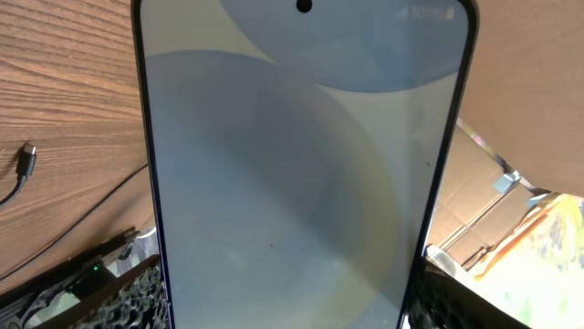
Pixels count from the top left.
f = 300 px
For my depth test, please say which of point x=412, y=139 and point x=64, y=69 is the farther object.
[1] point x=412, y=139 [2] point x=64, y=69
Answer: [2] point x=64, y=69
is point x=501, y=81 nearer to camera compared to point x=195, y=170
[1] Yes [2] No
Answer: [2] No
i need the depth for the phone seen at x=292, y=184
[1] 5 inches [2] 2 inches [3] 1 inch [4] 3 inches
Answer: [4] 3 inches
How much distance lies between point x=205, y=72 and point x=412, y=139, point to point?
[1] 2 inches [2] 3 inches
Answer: [1] 2 inches
